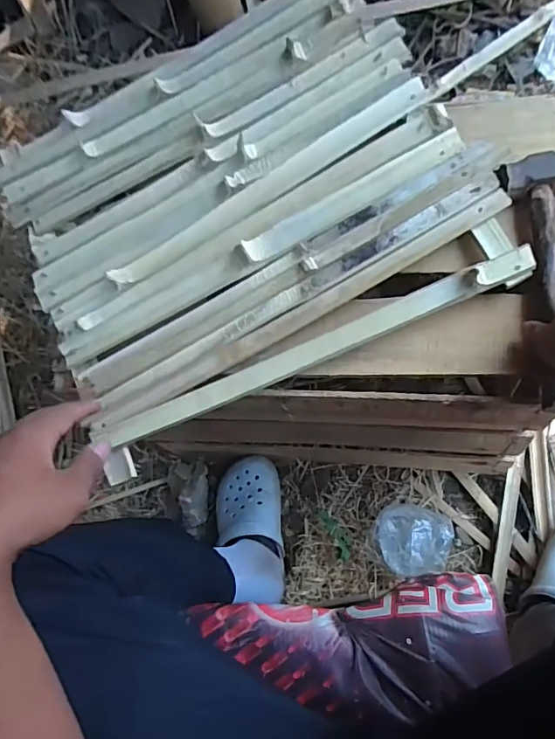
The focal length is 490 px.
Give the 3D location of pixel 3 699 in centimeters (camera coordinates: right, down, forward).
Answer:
(-17.0, 20.5, 28.2)

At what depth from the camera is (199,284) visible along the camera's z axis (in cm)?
61.0

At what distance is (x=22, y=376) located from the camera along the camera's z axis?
3.357 feet

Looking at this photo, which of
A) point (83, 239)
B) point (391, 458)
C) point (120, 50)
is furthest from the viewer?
point (120, 50)

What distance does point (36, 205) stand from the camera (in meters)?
0.729

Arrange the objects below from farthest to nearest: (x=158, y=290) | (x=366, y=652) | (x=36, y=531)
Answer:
(x=158, y=290) → (x=366, y=652) → (x=36, y=531)

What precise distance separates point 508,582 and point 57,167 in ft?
2.854

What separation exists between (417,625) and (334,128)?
57.7 cm

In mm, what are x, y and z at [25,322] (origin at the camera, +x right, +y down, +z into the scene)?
(-474, -61, 1075)

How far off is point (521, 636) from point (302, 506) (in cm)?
41.2

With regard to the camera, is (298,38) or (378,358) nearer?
(378,358)

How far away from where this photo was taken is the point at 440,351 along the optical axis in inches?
20.93

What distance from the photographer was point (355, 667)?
0.495m

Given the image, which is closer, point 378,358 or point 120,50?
point 378,358

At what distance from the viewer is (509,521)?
2.374ft

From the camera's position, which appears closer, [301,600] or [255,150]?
[255,150]

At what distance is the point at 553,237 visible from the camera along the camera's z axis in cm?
52.1

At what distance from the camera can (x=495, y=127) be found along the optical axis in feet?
1.976

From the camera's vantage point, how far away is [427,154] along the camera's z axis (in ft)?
1.954

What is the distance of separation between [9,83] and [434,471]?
108.2cm

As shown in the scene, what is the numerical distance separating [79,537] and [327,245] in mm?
404

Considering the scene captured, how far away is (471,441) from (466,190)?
298 mm

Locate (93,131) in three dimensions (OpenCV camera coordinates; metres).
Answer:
(-0.218, -0.271, 0.751)
